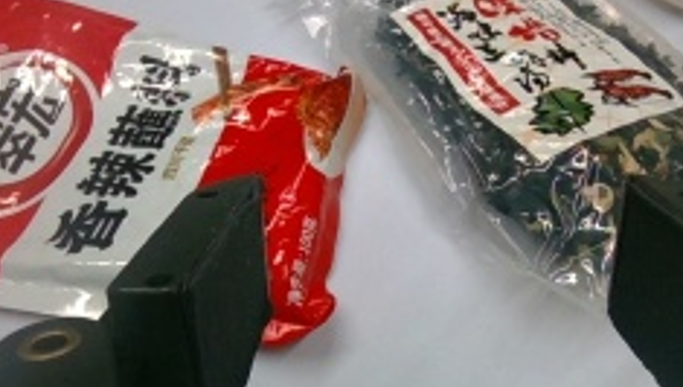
Quick one: depth of the spot at x=297, y=376?
[A] 22.2 cm
[B] 9.3 cm
[C] 14.4 cm
Answer:
[A] 22.2 cm
How far is the spot at x=94, y=48 from where the picture was taken?
[A] 50.9 cm
[B] 30.7 cm
Answer:
[B] 30.7 cm
What's the z-distance of the spot at x=373, y=1 from the camera?
[A] 15.7 cm
[B] 33.6 cm
Answer:
[B] 33.6 cm
Is the gap between the camera and the spot at x=321, y=187 smaller than 44 cm?
[A] No
[B] Yes
Answer:
[B] Yes
The spot at x=379, y=117 is how far from the camera?
[A] 15.8 cm
[B] 30.6 cm
[C] 4.2 cm
[D] 8.2 cm
Answer:
[B] 30.6 cm
